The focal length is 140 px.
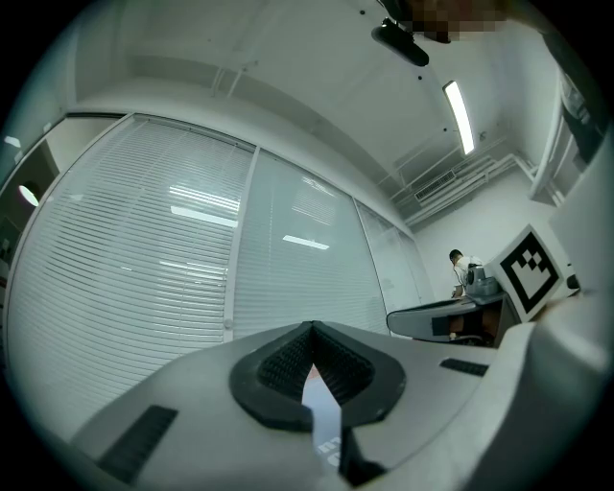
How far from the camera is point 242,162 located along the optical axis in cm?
83.2

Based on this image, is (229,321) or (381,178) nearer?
(229,321)

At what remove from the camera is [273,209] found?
0.804 metres

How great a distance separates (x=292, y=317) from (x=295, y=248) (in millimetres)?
350

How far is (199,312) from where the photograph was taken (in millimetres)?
402

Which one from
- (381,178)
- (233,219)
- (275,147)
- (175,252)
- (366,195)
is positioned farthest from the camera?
(381,178)

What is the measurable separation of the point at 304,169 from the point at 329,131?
3.902 feet

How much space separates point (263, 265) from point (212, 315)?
0.290m

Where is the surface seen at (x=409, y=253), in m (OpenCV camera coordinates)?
(1.588, 0.079, 2.038)

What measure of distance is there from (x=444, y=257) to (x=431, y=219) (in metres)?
0.918

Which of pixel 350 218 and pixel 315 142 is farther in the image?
pixel 315 142

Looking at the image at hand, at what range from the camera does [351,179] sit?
1.811m

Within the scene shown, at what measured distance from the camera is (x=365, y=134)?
1740 millimetres

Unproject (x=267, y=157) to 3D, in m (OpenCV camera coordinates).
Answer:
(-0.323, -0.704, 0.991)

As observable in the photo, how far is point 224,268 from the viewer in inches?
20.39

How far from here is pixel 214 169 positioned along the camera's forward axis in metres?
0.682

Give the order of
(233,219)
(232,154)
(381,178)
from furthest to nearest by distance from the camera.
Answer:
(381,178) → (232,154) → (233,219)

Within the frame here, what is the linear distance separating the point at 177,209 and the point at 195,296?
1.256 feet

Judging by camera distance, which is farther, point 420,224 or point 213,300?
point 420,224

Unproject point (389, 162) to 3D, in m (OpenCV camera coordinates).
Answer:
(1.410, -1.523, 2.150)

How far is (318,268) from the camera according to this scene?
0.809m

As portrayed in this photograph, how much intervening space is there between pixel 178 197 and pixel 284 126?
1.612 meters

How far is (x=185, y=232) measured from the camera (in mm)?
478
